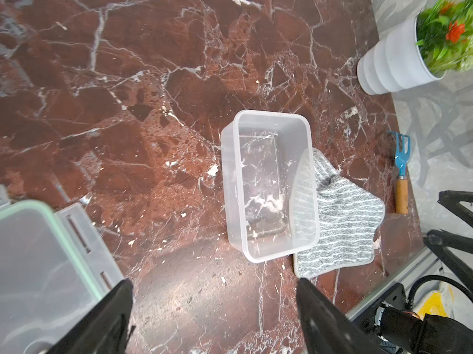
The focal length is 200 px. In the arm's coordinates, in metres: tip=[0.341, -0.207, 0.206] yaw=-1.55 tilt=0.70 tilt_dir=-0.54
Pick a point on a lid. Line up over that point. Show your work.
Lid: pixel (25, 268)
Where the gripper would land: (156, 232)
Gap right in the image ≈ -0.139 m
Gap up in the image ≈ -0.027 m
Image right, in the arm's axes = (cos(yaw), sin(yaw)) = (cos(-1.55), sin(-1.55)) = (0.021, -1.000)
Image up, in the arm's axes = (-sin(yaw), cos(yaw)) = (1.000, 0.021)
Move = gap right × image right + gap up × image up = -0.139 × (0.021, -1.000) + (-0.027) × (1.000, 0.021) = (-0.030, 0.138) m
New position = tip + move = (0.341, -0.207) + (-0.030, 0.138) = (0.311, -0.069) m
Length of the move = √((-0.030)² + 0.138²) = 0.141 m
Lined up before the move (within 0.02 m)? 0.141 ≥ 0.02, so no
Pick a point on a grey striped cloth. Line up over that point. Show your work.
Grey striped cloth: pixel (350, 209)
Where the gripper would land: (156, 232)
Gap right in the image ≈ 0.370 m
Gap up in the image ≈ 0.022 m
Image right, in the arm's axes = (cos(yaw), sin(yaw)) = (cos(-1.55), sin(-1.55)) = (0.021, -1.000)
Image up, in the arm's axes = (-sin(yaw), cos(yaw)) = (1.000, 0.021)
Move = gap right × image right + gap up × image up = 0.370 × (0.021, -1.000) + 0.022 × (1.000, 0.021) = (0.030, -0.370) m
New position = tip + move = (0.341, -0.207) + (0.030, -0.370) = (0.371, -0.577) m
Length of the move = √(0.030² + (-0.370)²) = 0.371 m
Lined up before the move (within 0.02 m)? 0.371 ≥ 0.02, so no
